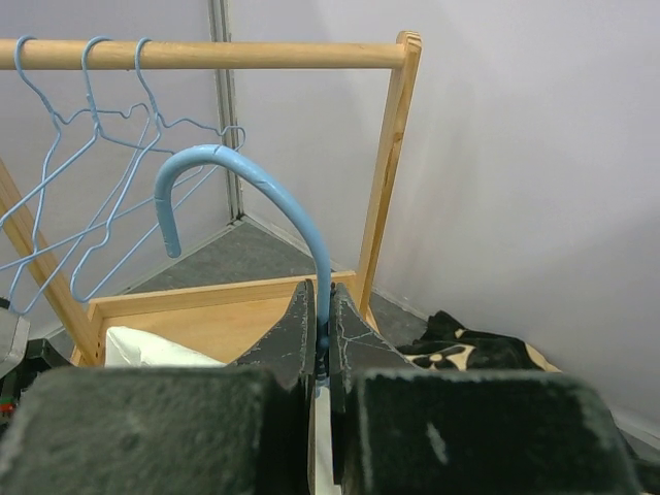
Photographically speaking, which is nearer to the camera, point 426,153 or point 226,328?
point 426,153

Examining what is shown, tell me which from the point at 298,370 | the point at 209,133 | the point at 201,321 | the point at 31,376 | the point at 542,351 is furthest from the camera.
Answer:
the point at 209,133

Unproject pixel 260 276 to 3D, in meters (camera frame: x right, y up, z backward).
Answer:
(-0.169, -0.068, -0.982)

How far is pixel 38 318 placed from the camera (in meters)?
0.839

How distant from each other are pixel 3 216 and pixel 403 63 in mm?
531

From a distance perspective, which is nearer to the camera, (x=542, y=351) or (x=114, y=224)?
(x=542, y=351)

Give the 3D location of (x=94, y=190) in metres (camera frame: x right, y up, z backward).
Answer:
(-0.488, 0.121, -0.827)

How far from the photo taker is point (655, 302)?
0.615 meters

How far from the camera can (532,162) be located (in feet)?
2.036

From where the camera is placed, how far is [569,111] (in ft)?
1.839

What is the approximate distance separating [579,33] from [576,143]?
0.144 m

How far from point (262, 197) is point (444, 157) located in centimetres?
56.3

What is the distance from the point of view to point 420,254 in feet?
2.766

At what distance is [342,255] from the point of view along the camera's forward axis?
39.41 inches

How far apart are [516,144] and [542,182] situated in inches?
2.82

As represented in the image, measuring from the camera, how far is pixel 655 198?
0.550 m

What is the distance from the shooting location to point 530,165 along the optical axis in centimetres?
62.5

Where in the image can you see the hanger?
(262, 186)
